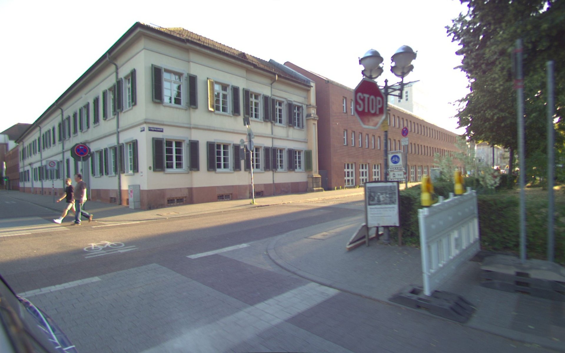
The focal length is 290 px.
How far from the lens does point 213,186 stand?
54.9 ft

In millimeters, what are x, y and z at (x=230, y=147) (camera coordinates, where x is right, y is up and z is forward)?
(-2875, 1660, 17747)

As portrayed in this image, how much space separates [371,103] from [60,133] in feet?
103

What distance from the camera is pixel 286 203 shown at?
53.4 ft

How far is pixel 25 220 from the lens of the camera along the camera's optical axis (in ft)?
40.2

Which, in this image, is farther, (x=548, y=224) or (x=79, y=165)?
(x=79, y=165)

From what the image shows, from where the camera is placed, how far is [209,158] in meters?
16.5

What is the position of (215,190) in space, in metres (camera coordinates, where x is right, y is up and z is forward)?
(-3.57, -0.84, 16.79)

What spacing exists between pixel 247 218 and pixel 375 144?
83.4 ft

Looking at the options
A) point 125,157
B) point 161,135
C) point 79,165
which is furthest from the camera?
point 79,165

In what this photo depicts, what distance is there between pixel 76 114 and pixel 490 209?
91.2 ft

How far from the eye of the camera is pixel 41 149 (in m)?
34.0

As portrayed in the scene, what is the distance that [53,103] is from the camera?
26.3 m

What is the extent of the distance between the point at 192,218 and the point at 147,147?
5.25 metres

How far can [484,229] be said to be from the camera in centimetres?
479

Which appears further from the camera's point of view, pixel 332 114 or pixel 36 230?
pixel 332 114

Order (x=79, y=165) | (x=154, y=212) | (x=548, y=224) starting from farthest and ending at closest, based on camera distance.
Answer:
(x=79, y=165), (x=154, y=212), (x=548, y=224)

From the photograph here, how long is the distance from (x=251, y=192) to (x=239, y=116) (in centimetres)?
482

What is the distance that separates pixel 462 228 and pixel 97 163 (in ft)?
70.5

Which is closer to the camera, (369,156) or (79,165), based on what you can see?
(79,165)

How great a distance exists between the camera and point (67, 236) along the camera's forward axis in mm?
7423

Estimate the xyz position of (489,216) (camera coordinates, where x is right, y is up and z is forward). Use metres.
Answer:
(3.51, -0.66, 4.87)

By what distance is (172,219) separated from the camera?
10983mm
